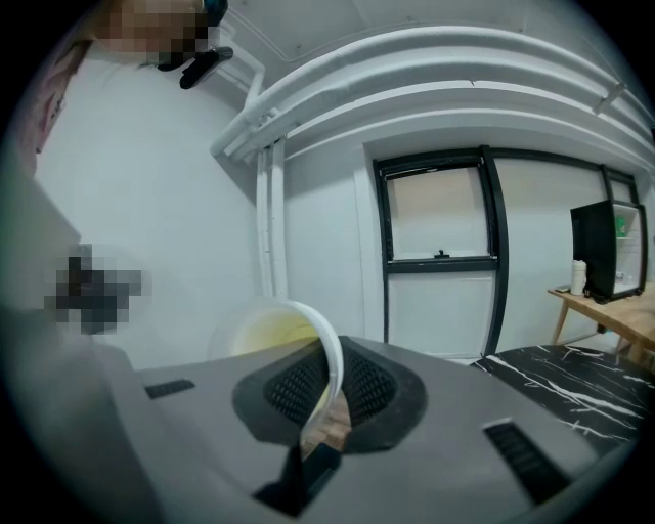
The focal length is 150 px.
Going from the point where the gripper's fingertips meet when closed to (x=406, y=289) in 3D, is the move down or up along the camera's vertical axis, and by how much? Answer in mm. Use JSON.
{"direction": "down", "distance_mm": 179}

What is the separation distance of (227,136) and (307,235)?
3.373ft

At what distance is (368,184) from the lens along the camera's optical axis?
37.10 inches

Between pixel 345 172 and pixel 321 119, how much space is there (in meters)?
0.484

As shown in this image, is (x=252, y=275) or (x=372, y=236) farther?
(x=252, y=275)

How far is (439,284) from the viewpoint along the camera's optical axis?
1.048m

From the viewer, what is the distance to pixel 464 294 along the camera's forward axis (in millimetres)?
962

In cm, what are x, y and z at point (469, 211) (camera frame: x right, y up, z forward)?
(102.5, 37.2, 91.8)

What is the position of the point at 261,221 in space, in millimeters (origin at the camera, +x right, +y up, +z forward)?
(-559, 302, 1118)

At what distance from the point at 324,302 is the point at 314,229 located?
565mm

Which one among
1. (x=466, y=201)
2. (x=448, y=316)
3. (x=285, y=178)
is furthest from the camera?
(x=285, y=178)

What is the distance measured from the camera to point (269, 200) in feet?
3.689

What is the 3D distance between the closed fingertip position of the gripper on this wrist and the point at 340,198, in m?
1.065

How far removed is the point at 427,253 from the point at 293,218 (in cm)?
111.9

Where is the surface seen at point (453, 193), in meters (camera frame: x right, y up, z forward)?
(0.922, 0.510, 0.955)

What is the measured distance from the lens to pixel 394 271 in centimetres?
117.4

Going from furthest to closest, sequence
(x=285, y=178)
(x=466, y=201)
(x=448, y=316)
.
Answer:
(x=285, y=178)
(x=448, y=316)
(x=466, y=201)

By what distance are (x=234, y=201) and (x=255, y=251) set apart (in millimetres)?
511

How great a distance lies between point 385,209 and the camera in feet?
3.847

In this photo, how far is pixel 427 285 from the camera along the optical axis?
3.583 ft

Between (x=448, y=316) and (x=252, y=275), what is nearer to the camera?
(x=448, y=316)

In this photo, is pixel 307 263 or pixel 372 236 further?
pixel 307 263

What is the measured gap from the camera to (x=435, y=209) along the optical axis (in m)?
1.035

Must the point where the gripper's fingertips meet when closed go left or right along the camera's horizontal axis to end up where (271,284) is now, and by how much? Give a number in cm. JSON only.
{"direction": "left", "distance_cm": 46.7}

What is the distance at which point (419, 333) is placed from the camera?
1140mm

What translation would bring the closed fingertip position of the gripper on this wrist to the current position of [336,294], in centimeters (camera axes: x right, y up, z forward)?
(2.7, -19.5, 101.1)

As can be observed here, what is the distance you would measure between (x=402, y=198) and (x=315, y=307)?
1.133 meters
